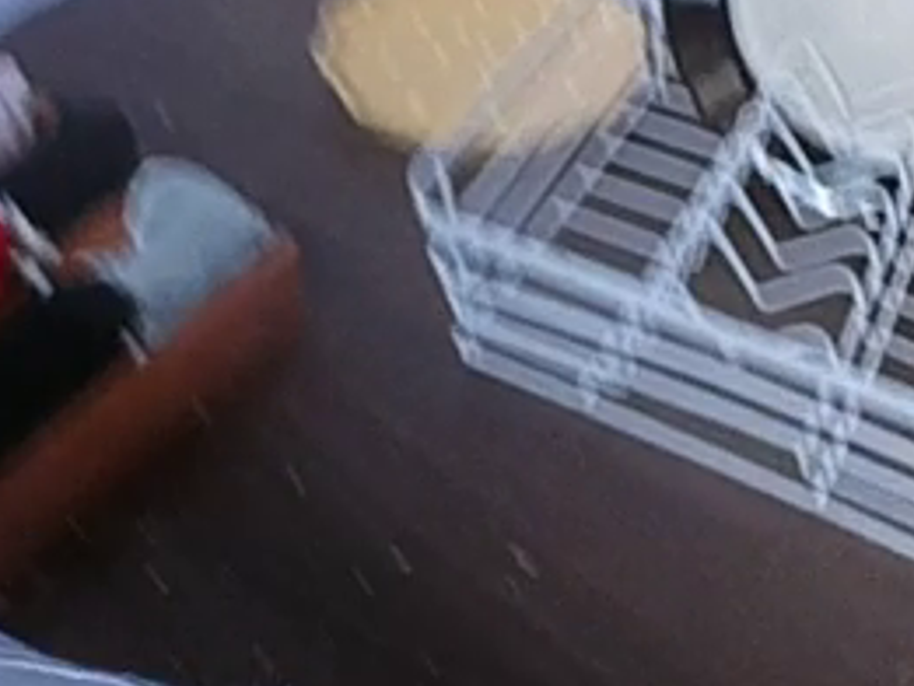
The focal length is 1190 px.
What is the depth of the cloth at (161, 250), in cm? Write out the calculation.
Physical span ≈ 6.7 cm
Endpoints: (124, 288), (225, 187)
Span in the image = √((225 - 124)² + (288 - 187)²) = 143 px
Distance from the camera = focal length × physical span / span in the image = 1190 × 6.7 / 143 = 55.8 cm
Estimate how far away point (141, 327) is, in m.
0.52
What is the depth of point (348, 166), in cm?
65.7
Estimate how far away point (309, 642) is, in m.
0.47
